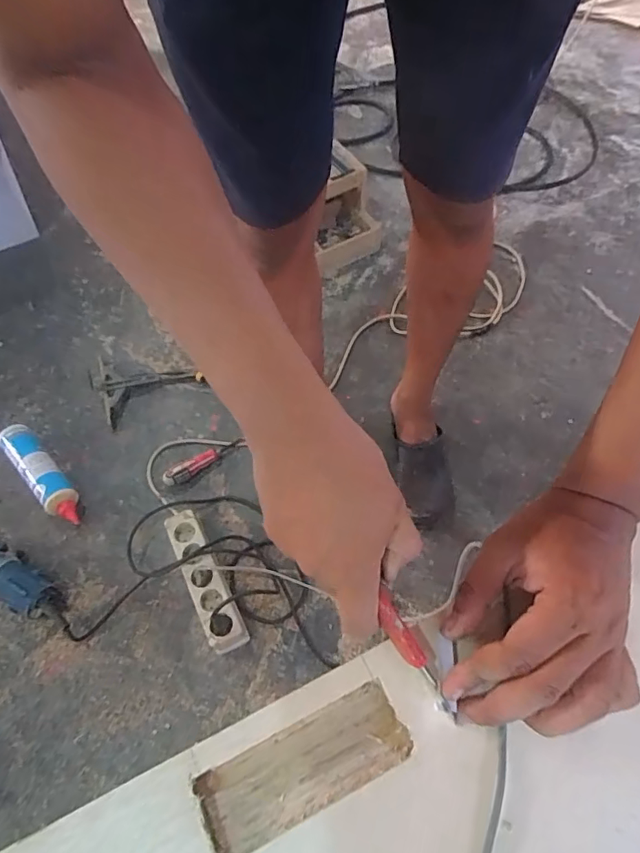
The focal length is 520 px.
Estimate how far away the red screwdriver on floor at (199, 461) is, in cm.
103.8
